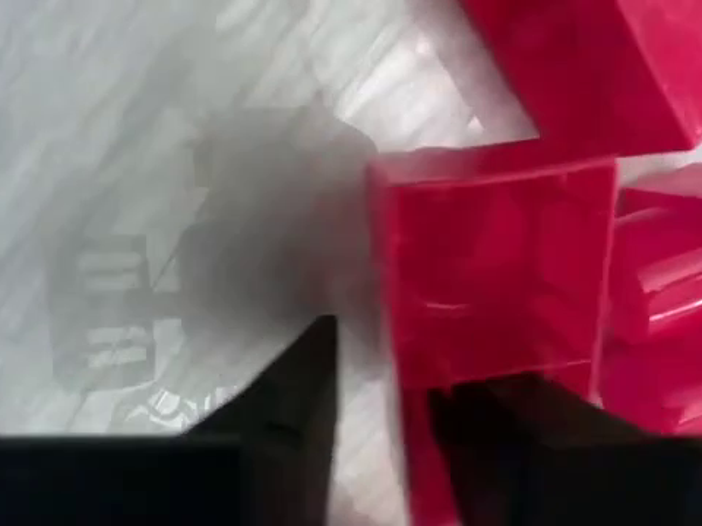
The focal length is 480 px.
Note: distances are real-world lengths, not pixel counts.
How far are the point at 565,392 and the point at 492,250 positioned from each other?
0.078 feet

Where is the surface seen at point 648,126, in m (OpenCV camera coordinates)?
(0.053, -0.024, 0.086)

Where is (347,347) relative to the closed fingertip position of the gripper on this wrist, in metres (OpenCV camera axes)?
(-0.007, 0.002, 0.008)

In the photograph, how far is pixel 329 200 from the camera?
0.11m

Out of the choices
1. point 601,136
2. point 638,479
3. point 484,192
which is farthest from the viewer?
point 601,136

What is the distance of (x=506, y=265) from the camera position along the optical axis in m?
0.07

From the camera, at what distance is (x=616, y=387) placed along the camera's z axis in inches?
4.35

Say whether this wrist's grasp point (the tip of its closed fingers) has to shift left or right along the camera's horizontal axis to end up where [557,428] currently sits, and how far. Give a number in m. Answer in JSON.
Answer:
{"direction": "right", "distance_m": 0.020}

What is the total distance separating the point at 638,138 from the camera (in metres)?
0.09

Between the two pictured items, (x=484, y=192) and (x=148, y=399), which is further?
(x=148, y=399)

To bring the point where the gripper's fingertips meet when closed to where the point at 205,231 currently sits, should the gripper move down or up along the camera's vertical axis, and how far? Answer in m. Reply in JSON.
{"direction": "up", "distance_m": 0.026}

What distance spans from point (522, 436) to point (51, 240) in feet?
0.33

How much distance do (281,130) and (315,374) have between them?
58 millimetres

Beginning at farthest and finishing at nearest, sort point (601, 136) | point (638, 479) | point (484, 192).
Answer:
point (601, 136)
point (484, 192)
point (638, 479)

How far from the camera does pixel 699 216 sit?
99 millimetres

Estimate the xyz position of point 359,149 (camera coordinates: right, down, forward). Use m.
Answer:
(0.002, -0.026, 0.110)

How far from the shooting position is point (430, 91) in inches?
4.37

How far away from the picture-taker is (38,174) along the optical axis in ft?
0.32

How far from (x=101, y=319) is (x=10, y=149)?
0.133ft

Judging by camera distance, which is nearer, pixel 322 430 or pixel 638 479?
pixel 638 479

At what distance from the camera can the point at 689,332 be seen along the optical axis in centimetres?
10.2

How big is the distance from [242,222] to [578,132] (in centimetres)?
7.5

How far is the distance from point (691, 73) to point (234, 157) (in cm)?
8.6

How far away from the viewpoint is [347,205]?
111 millimetres

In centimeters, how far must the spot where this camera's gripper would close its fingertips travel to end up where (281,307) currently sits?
2.4

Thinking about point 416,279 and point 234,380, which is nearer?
point 416,279

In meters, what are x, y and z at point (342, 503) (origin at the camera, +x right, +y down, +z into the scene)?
(-0.002, 0.064, 0.124)
